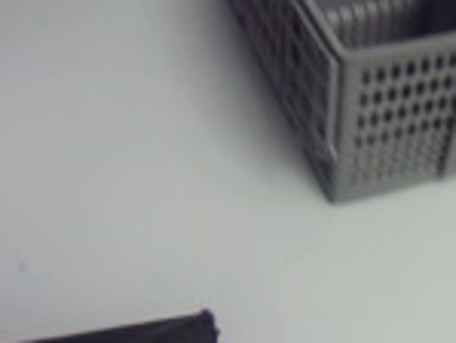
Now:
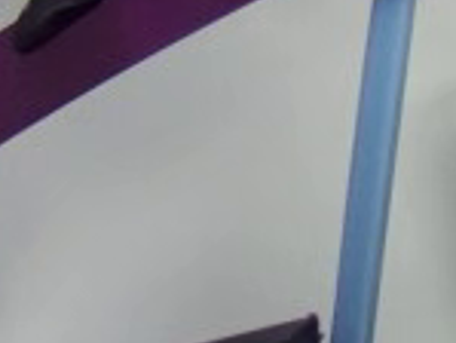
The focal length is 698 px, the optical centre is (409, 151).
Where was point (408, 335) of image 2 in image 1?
[142, 66]
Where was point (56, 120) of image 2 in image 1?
out of view
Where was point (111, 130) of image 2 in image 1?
out of view
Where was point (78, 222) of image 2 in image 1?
out of view
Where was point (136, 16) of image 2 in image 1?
out of view
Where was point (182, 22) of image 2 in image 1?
out of view
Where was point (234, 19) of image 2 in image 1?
out of view
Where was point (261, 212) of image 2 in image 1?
out of view
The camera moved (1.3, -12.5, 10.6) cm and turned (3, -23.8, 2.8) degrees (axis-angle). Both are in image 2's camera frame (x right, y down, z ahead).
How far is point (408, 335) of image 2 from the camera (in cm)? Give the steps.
Same point in image 1: (142, 66)
Lens distortion: too large to triangulate
Depth ≈ 36.0 cm
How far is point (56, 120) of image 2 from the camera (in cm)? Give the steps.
Same point in image 1: out of view, so can't triangulate
Depth ≈ 57.9 cm
